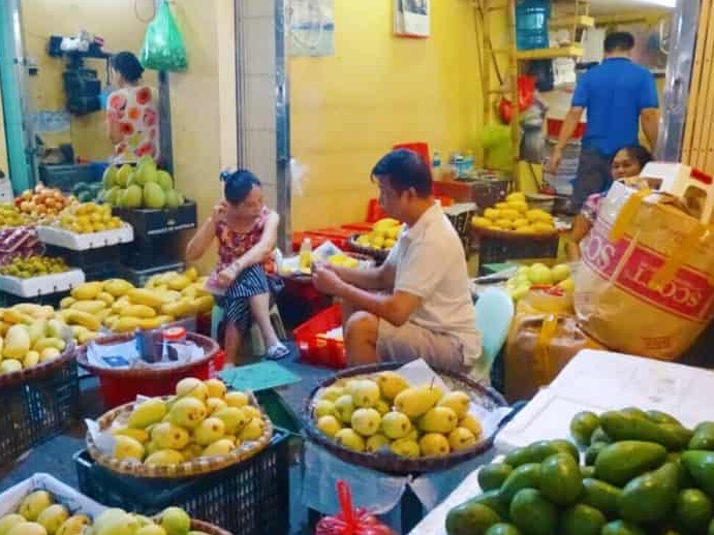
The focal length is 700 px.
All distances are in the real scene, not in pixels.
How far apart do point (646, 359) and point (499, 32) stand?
6640mm

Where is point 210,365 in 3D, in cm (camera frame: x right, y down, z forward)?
(-69, 46, 322)

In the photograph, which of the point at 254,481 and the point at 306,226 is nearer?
the point at 254,481

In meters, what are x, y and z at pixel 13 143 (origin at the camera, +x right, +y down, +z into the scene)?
(-3.49, -1.27, 6.93)

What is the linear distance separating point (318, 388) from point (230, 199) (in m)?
1.80

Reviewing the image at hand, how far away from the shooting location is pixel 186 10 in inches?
197

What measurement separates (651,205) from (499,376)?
1.06 meters

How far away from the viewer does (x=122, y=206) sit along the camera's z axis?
5.02 metres

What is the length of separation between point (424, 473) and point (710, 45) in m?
2.02

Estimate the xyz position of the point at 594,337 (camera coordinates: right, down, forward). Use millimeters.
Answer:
(991, 296, 3048)

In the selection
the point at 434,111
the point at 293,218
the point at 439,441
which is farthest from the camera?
the point at 434,111

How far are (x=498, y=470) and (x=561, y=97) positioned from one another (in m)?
8.29

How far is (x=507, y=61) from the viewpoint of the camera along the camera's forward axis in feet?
27.4

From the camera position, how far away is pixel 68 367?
3264mm

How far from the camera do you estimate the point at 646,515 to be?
1.26 meters

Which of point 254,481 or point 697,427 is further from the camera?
point 254,481

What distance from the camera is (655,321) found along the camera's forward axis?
2.81 meters

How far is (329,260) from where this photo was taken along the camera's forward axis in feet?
14.7

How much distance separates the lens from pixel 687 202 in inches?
113

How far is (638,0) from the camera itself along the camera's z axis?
8646 mm

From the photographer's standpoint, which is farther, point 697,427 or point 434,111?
point 434,111

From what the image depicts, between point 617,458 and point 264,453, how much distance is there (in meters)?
1.21

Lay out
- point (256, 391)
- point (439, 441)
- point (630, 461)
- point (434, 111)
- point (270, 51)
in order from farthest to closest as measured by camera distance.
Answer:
point (434, 111) → point (270, 51) → point (256, 391) → point (439, 441) → point (630, 461)
